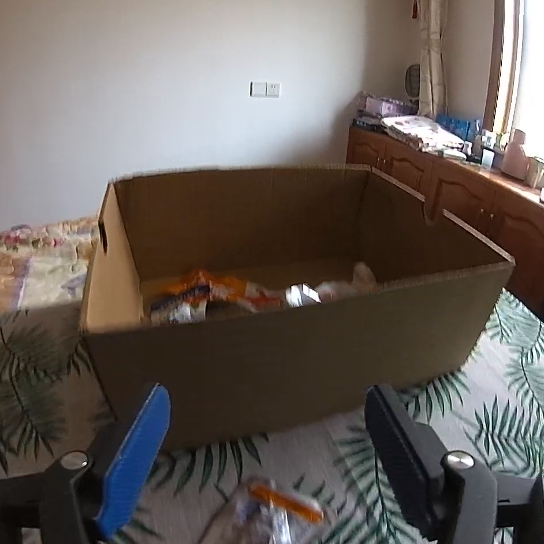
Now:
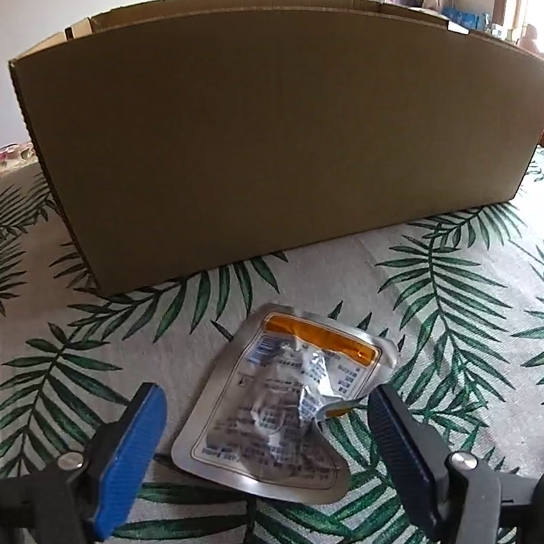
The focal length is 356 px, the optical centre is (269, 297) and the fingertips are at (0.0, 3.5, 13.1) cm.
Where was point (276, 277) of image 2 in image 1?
[260, 454]
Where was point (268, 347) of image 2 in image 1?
[252, 508]
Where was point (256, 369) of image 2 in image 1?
[243, 523]
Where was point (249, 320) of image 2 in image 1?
[239, 486]
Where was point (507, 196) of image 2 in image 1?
[458, 365]
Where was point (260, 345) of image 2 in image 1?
[247, 506]
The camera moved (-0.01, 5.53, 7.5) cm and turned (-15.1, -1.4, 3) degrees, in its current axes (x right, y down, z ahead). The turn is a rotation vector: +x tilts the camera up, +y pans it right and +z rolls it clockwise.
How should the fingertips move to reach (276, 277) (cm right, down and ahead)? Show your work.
Same point in image 1: (260, 454)
Lens distortion: too large to triangulate
Depth ~ 17.5 cm
Right of the camera = (x - centre x) * depth / focal length = (276 - 269) * 17.5 / 356 = 0.3 cm
Down from the camera = (y - centre y) * depth / focal length = (277 - 297) * 17.5 / 356 = -1.0 cm
From the fingertips = (right, down, depth) - fingertips = (0.3, -1.0, 17.5) - (0.0, 3.5, 13.1) = (0.3, -4.5, 4.4) cm
Between the fingers? no
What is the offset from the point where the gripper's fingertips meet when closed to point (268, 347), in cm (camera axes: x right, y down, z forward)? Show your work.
Same point in image 1: (252, 508)
Lens distortion: too large to triangulate
Depth ~ 13.7 cm
Right of the camera = (x - centre x) * depth / focal length = (268 - 269) * 13.7 / 356 = 0.0 cm
Down from the camera = (y - centre y) * depth / focal length = (347 - 297) * 13.7 / 356 = 1.9 cm
From the fingertips = (right, down, depth) - fingertips = (0.0, 1.9, 13.7) - (0.0, 3.5, 13.1) = (0.0, -1.6, 0.6) cm
Between the fingers? maybe
